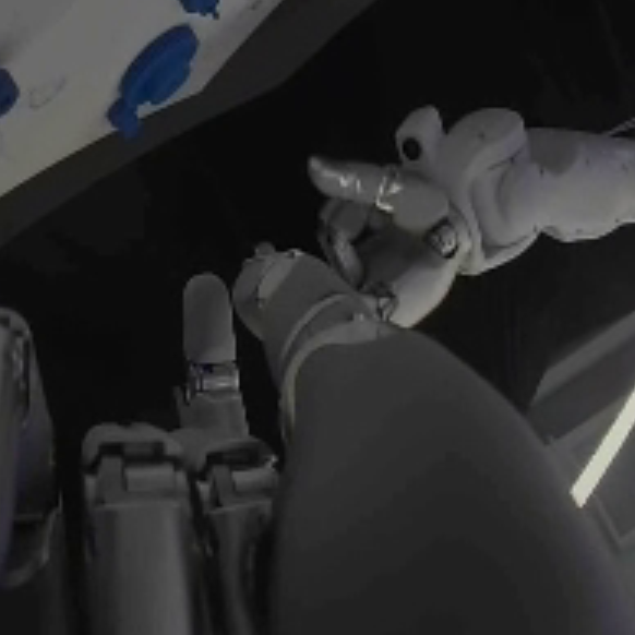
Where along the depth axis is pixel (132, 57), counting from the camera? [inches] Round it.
10 in
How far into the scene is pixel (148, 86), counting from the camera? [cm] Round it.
27 cm
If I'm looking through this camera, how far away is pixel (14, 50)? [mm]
129 mm
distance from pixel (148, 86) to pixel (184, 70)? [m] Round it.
0.03 m
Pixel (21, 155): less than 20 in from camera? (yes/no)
yes
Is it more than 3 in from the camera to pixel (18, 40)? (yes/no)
yes
